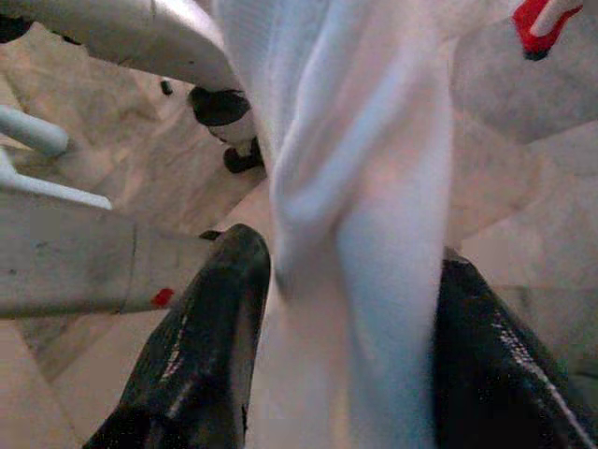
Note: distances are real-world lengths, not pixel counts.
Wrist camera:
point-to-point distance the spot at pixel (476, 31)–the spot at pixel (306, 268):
93.7 centimetres
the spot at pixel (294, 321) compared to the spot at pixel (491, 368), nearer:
the spot at pixel (491, 368)
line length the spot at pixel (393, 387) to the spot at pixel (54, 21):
40.1 centimetres
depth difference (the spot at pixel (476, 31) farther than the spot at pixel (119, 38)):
45.1 centimetres
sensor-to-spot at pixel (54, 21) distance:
32.0 centimetres
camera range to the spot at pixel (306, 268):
8.3 centimetres
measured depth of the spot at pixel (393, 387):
6.6 centimetres
